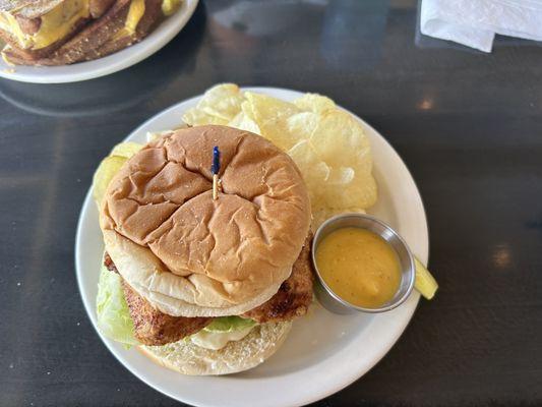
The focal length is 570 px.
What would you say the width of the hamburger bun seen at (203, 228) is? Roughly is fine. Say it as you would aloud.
Four inches.
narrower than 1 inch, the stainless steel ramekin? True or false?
False.
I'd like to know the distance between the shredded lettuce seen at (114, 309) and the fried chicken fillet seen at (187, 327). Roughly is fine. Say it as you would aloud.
Two inches.
